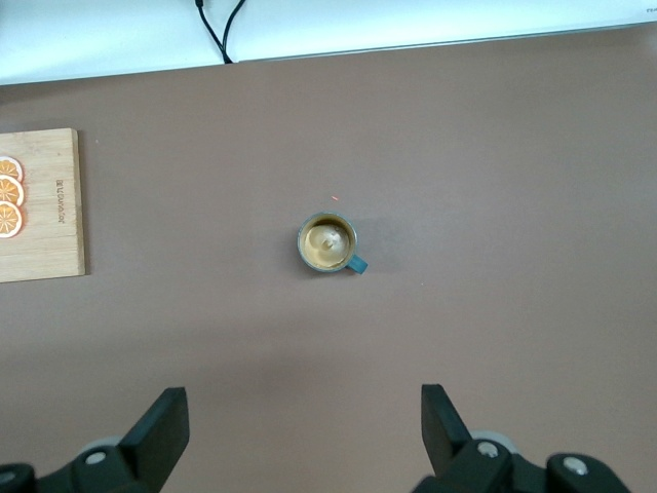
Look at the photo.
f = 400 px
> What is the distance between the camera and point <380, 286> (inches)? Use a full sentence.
The camera is separated from point <380, 286> by 24.8 inches.
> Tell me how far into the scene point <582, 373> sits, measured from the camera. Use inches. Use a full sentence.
Point <582, 373> lies at roughly 24.4 inches from the camera.
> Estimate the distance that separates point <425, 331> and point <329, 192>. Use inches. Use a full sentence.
Point <425, 331> and point <329, 192> sit about 10.5 inches from each other.
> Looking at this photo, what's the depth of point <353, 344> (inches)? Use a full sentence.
The range from the camera to point <353, 344> is 24.6 inches.
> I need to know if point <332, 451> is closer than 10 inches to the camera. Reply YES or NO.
NO.
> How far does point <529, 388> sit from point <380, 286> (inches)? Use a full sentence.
Point <529, 388> lies at a distance from point <380, 286> of about 11.2 inches.
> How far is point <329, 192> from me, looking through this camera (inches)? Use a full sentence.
The camera is separated from point <329, 192> by 25.1 inches.
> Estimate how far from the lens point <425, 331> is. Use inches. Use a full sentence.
Seen from the camera, point <425, 331> lies at a depth of 24.6 inches.
